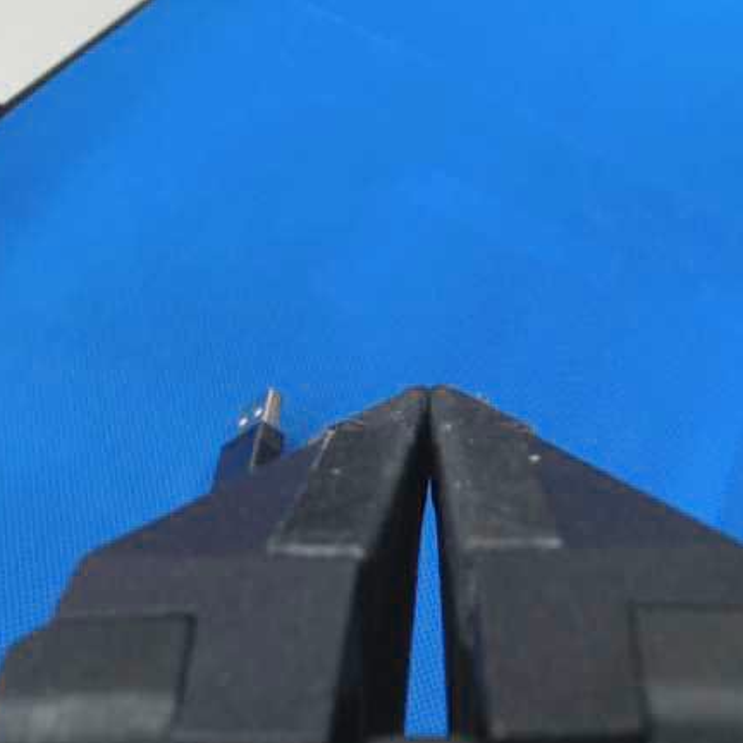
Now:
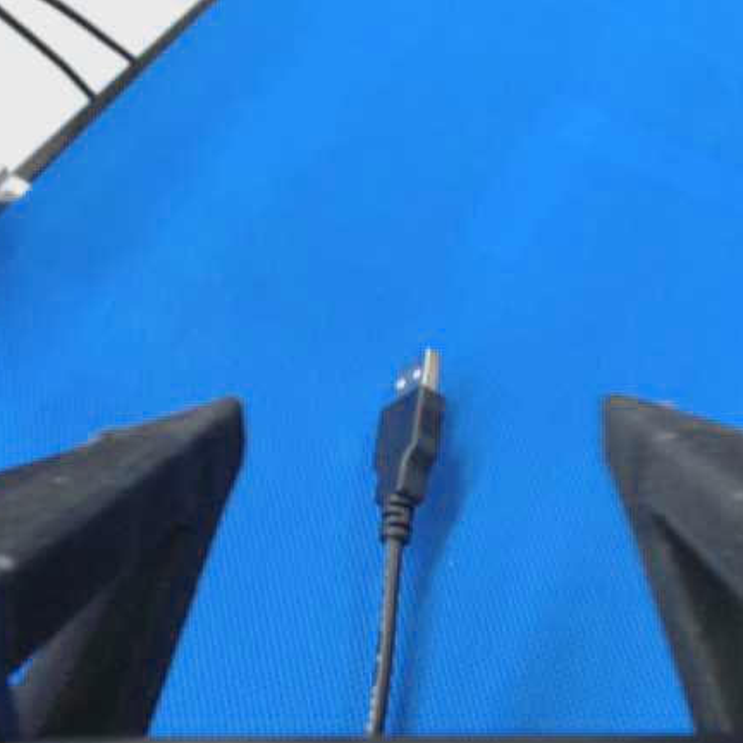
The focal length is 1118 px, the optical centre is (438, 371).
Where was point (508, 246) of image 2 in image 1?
[357, 297]
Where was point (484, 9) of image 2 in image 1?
[347, 78]
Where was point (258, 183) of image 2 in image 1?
[114, 227]
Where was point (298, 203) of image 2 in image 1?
[152, 248]
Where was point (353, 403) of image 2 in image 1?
[194, 438]
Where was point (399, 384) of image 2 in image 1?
[241, 422]
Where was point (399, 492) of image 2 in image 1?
hidden
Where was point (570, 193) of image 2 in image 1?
[420, 250]
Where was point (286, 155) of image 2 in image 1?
[144, 203]
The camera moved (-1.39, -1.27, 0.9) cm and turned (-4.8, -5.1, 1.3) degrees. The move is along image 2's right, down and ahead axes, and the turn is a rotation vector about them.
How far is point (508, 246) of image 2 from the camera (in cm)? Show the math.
Match in image 1: (357, 297)
Lens distortion: small
With the camera's turn undone = (357, 297) rotated by (4.8, 5.1, -1.3) degrees = (454, 203)
Parallax in x = 454 − 508 = -54 px
Pixels from centre = 454 − 438 = 16 px
Depth = (focal length × move right − pixels from centre × move ahead) / parallax = (1118 × (-1.39) − 16 × 0.9) / (-54) = (-1554.02 − 14.4) / (-54) = -1568.42 / (-54) = 29.0 cm
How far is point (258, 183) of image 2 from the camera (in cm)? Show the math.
Match in image 1: (114, 227)
Lens distortion: small
With the camera's turn undone = (114, 227) rotated by (4.8, 5.1, -1.3) degrees = (212, 141)
Parallax in x = 212 − 258 = -46 px
Pixels from centre = 212 − 438 = -226 px
Depth = (focal length × move right − pixels from centre × move ahead) / parallax = (1118 × (-1.39) − (-226) × 0.9) / (-46) = (-1554.02 − (-203.4)) / (-46) = -1350.62 / (-46) = 29.4 cm
